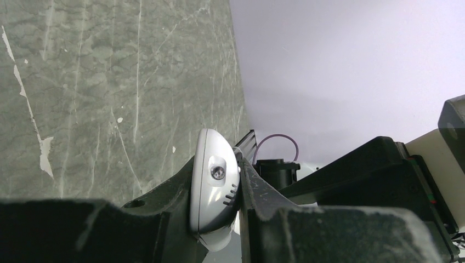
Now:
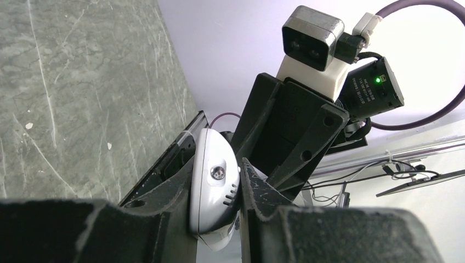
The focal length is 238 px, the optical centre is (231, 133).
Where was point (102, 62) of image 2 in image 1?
[182, 72]
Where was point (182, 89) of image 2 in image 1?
[239, 106]
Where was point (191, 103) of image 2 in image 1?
[245, 121]
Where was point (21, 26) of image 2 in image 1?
[131, 33]
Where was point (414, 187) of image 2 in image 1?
out of view
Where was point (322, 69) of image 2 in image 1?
moved
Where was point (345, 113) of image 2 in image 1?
moved
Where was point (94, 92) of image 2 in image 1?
[171, 98]
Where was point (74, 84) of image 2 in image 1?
[158, 88]
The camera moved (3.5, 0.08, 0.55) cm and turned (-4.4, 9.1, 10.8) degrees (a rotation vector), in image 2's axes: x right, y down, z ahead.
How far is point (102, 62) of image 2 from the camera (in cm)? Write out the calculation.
Same point in image 1: (182, 72)
Lens distortion: small
Corrected for the turn = (182, 72) rotated by (4.4, -9.1, -10.8) degrees = (126, 63)
Parallax in x = 126 - 102 = 24 px
Pixels from centre = 126 - 231 = -105 px
Depth = (focal length * move right - pixels from centre * move ahead) / parallax = (238 * 3.5 - (-105) * 0.55) / 24 = (833 - (-57.75)) / 24 = 890.75 / 24 = 37.1 cm
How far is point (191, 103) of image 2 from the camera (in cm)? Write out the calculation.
Same point in image 1: (245, 121)
Lens distortion: small
Corrected for the turn = (245, 121) rotated by (4.4, -9.1, -10.8) degrees = (203, 104)
Parallax in x = 203 - 191 = 12 px
Pixels from centre = 203 - 231 = -28 px
Depth = (focal length * move right - pixels from centre * move ahead) / parallax = (238 * 3.5 - (-28) * 0.55) / 12 = (833 - (-15.4)) / 12 = 848.4 / 12 = 70.7 cm
